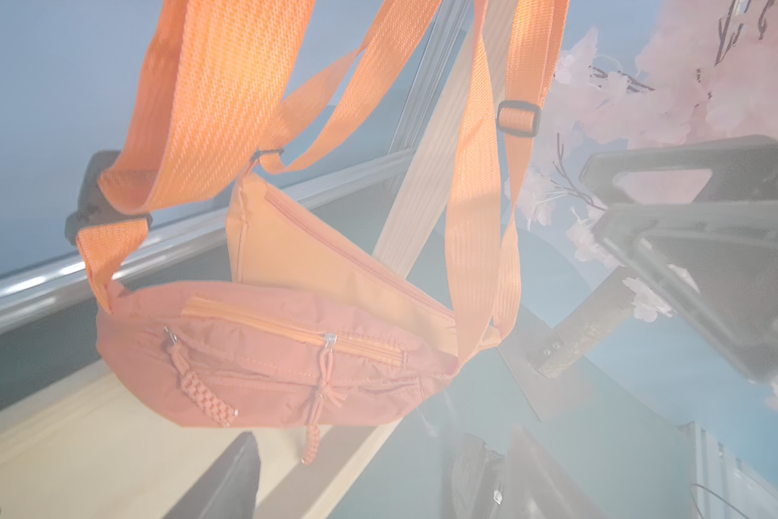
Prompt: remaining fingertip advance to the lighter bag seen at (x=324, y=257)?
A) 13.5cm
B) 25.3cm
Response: B

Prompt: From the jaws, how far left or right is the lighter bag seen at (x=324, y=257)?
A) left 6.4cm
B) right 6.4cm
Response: A

